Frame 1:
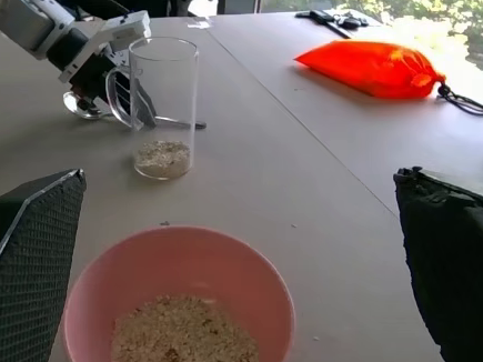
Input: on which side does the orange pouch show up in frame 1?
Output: right
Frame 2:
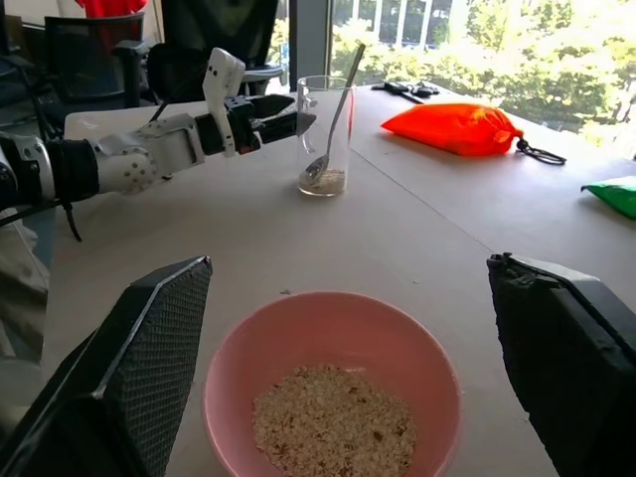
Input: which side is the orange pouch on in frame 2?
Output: right
